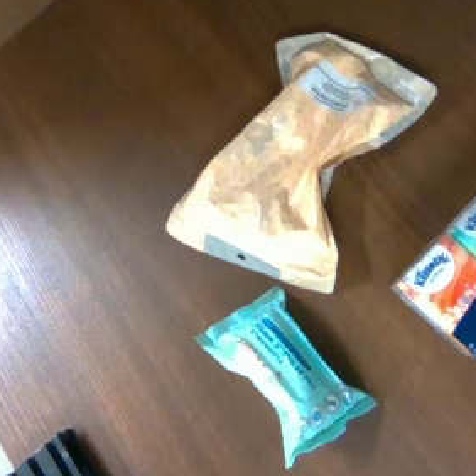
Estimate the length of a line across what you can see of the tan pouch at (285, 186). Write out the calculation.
Real span: about 21.5 cm
Edge pixels: (243, 266), (360, 45)
Span in the image = sqrt((360 - 243)^2 + (266 - 45)^2) = 250 px
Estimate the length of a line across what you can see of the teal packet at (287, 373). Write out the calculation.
Real span: about 11.3 cm
Edge pixels: (242, 309), (333, 438)
Span in the image = sqrt((333 - 242)^2 + (438 - 309)^2) = 158 px
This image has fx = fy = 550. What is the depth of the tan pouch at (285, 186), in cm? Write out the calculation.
Depth = focal length * real span / span in the image = 550 * 21.5 / 250 = 47.3 cm
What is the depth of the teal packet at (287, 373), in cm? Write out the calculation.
Depth = focal length * real span / span in the image = 550 * 11.3 / 158 = 39.3 cm
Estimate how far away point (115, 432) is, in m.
0.45
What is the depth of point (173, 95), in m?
0.52
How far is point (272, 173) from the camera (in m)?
0.45
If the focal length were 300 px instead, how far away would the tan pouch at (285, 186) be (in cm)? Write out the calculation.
Depth = focal length * real span / span in the image = 300 * 21.5 / 250 = 25.8 cm
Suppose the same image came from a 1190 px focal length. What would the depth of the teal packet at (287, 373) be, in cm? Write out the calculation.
Depth = focal length * real span / span in the image = 1190 * 11.3 / 158 = 85.1 cm
